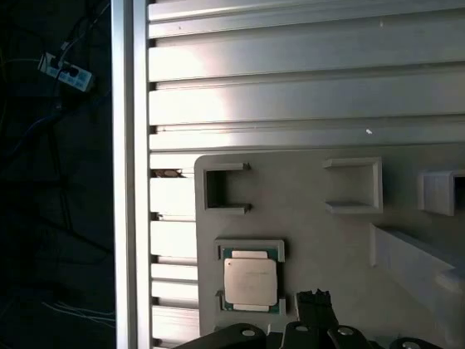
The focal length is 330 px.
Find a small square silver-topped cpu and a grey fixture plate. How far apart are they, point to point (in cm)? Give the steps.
Small square silver-topped cpu: at (251, 280), depth ~ 26.3 cm
Grey fixture plate: at (286, 186), depth ~ 26.9 cm
Offset in the image plane ~ 8.0 cm
Depth offset = 26.9 - 26.3 = 0.6 cm
Straight-line distance = sqrt(offset in the image plane**2 + depth offset**2) = sqrt(8.0**2 + 0.6**2) = 8.0 cm
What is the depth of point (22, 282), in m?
1.460
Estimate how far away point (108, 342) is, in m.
1.371
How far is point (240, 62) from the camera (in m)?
0.278
